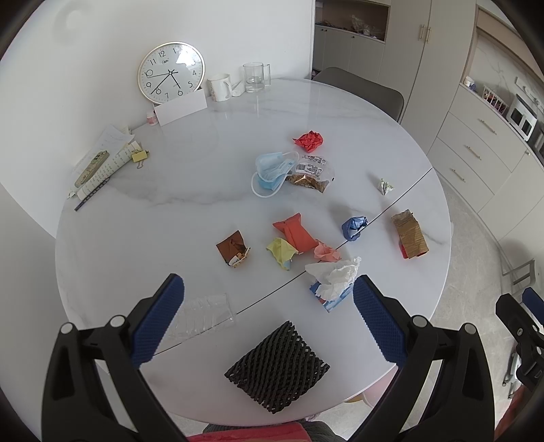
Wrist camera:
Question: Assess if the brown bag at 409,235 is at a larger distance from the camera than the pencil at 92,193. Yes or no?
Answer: no

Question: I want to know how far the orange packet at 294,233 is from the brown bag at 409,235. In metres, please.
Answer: 0.232 m

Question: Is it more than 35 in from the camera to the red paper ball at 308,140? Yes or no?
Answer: no

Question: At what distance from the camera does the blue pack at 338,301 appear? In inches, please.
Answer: 11.4 in

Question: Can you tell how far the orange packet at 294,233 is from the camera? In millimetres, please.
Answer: 367 mm

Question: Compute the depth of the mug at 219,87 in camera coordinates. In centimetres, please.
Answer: 66.0 cm

